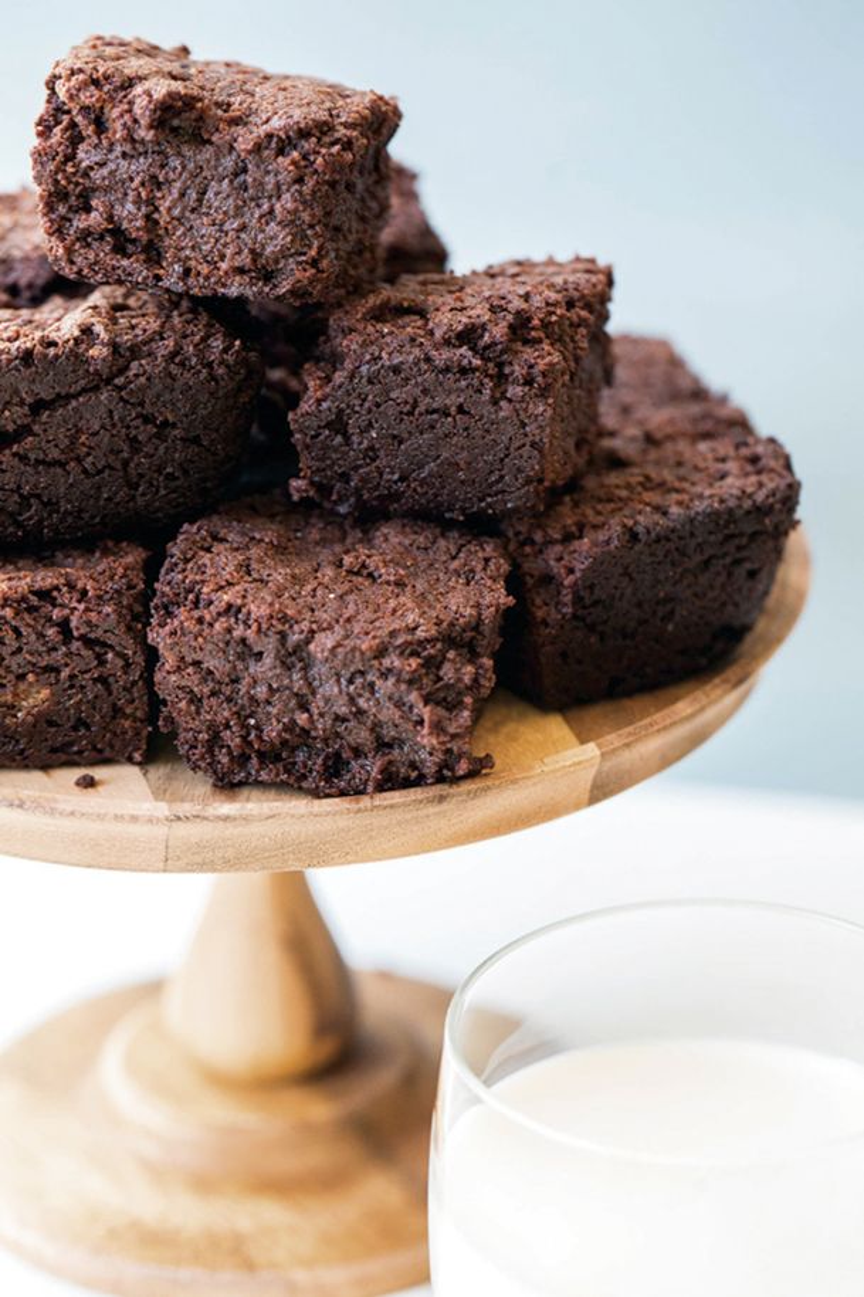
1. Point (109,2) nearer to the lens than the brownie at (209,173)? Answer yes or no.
no
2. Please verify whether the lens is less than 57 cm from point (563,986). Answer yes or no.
yes
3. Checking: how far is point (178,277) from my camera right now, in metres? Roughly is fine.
~0.38 m
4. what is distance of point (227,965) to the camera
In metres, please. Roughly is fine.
~0.45 m
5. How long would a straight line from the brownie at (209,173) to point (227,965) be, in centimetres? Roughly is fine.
~15 cm
